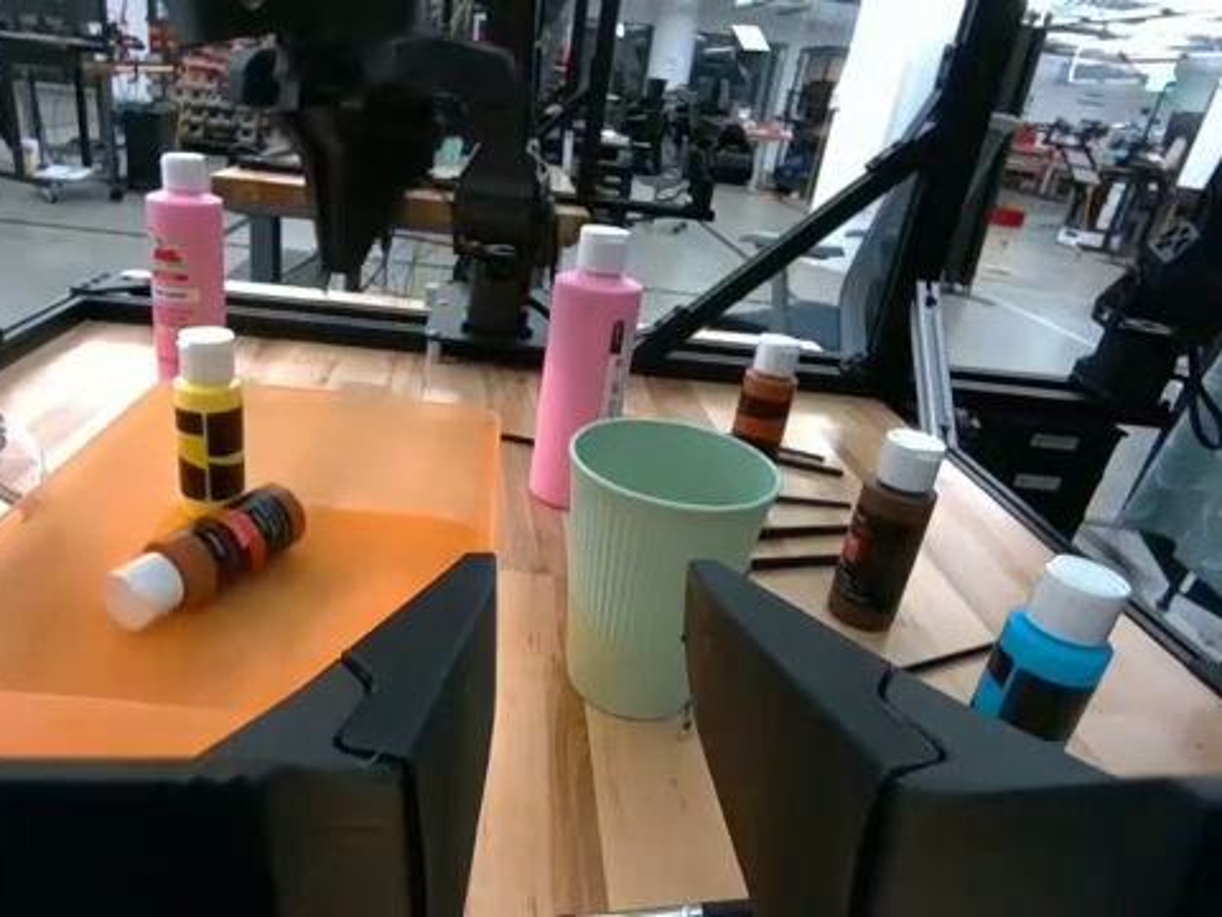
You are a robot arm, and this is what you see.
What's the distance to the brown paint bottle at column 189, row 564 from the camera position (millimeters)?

382 mm

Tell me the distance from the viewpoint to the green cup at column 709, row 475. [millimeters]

384 mm

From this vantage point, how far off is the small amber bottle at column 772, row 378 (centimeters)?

54.9 cm

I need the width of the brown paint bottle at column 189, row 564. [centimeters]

3.3 cm

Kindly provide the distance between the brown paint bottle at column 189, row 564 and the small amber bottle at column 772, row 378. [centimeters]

37.7 cm

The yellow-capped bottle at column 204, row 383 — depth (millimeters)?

439 mm

